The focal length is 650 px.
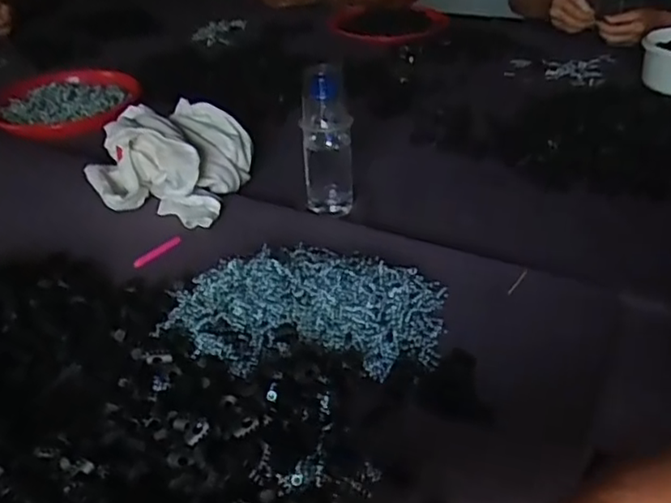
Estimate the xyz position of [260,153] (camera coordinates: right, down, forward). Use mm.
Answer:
(-121, -158, 1046)

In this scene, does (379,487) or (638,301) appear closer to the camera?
(379,487)

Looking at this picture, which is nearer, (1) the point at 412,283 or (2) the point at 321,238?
(1) the point at 412,283

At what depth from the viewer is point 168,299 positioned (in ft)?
2.16

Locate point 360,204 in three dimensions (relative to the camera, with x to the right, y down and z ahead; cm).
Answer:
(3.4, -6.5, 88.2)

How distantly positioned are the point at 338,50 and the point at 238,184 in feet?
1.81

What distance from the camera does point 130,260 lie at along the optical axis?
2.560 ft

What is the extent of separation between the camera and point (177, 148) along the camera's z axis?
76.3 centimetres

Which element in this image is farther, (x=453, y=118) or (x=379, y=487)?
(x=453, y=118)

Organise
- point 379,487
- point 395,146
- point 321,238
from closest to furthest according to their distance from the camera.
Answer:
point 379,487 < point 321,238 < point 395,146

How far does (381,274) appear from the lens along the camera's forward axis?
2.177ft

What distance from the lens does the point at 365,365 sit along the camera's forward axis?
571 mm

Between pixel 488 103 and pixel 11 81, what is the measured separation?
2.825ft

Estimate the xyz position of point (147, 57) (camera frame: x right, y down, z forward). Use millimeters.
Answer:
(-387, -398, 1325)

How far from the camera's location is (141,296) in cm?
66.1

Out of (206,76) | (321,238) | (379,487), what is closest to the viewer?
(379,487)

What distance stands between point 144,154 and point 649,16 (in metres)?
0.95

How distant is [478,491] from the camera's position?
0.48 meters

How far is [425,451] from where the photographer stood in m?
0.51

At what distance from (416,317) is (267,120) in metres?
0.57

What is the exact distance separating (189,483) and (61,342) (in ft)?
0.72

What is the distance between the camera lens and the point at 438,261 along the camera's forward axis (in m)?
0.71

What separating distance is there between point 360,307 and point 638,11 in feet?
3.07
